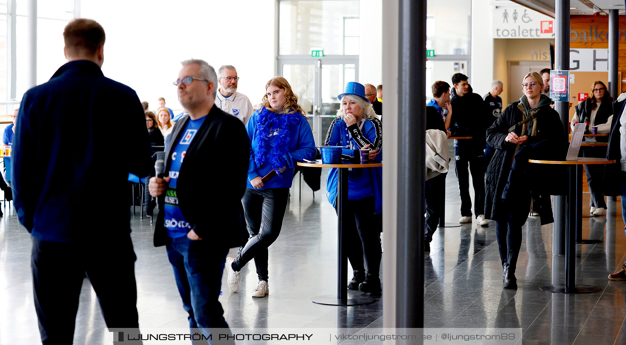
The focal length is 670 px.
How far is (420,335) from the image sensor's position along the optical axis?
297 centimetres

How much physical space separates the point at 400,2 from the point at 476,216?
5.46 meters

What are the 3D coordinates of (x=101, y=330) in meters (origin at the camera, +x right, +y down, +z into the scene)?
(-1.25, 0.94, 3.98)

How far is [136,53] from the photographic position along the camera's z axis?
45.7 feet

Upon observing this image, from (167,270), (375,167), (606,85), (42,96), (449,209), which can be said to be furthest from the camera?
(606,85)

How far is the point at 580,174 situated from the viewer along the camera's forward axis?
570 centimetres

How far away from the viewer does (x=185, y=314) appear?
4305 mm

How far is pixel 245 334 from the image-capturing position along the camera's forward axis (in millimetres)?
3945

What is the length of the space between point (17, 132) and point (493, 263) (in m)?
4.39

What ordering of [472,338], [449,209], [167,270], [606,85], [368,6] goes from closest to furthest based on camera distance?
1. [472,338]
2. [167,270]
3. [449,209]
4. [606,85]
5. [368,6]

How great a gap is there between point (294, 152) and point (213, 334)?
1937 mm

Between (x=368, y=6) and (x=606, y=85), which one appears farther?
(x=368, y=6)

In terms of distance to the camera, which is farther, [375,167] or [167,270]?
[167,270]

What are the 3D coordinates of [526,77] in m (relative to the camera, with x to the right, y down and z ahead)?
(1.59, -0.71, 5.04)

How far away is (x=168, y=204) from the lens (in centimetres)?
278

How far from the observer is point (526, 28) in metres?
14.8

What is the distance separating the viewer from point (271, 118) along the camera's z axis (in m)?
4.50

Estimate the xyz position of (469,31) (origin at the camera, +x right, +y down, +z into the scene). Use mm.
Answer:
(3675, -3303, 15812)

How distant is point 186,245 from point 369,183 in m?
2.13

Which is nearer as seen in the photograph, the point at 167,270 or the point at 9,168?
the point at 167,270

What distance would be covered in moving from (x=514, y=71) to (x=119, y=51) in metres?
9.37

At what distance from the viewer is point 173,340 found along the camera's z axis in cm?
385

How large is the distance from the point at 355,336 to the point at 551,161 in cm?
196
